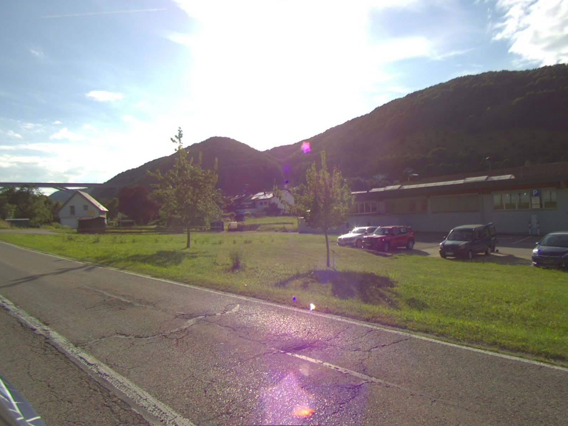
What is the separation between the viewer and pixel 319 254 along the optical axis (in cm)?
2047

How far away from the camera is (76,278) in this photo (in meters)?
8.69

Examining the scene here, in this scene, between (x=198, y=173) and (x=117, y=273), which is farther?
(x=198, y=173)

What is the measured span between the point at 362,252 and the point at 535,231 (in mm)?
17549

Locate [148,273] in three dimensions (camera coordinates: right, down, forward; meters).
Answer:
(-3.66, 1.58, 9.61)

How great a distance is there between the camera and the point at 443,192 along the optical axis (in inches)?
1424

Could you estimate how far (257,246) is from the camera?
23886mm

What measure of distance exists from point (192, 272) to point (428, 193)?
3228 centimetres

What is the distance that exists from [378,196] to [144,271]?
115 feet

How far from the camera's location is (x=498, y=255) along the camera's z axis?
21254 mm

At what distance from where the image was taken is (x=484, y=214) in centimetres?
3310

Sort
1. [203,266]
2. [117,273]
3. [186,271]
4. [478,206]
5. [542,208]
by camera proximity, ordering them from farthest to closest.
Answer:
[478,206]
[542,208]
[203,266]
[186,271]
[117,273]

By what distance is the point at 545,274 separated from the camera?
13.9m

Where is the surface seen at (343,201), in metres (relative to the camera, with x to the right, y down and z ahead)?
(2.32, -0.44, 13.68)

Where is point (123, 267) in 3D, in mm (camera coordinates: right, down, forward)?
(-4830, 1588, 10669)

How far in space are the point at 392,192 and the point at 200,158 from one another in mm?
25471

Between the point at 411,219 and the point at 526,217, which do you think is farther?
the point at 411,219

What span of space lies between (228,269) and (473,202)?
97.9 ft

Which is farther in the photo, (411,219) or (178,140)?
(411,219)

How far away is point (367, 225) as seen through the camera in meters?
42.1

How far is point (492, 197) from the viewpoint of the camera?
32.5m

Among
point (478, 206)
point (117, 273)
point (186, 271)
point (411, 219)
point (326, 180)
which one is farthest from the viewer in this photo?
point (411, 219)

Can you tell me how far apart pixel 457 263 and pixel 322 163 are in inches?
355
